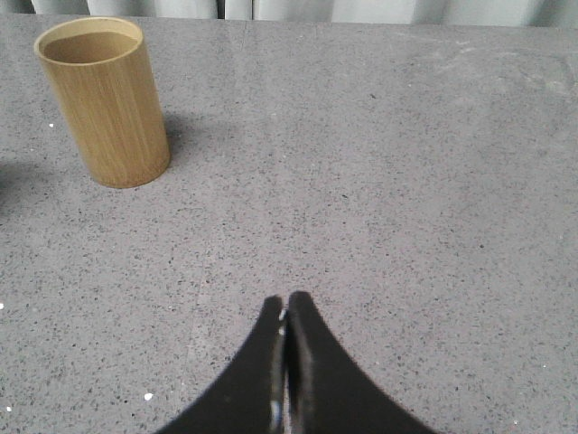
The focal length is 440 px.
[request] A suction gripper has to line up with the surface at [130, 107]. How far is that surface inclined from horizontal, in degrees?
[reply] 88
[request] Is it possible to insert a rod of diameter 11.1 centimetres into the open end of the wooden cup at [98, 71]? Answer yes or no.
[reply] no
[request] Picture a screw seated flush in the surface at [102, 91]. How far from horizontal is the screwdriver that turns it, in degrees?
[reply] 1
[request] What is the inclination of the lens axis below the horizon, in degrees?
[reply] 48
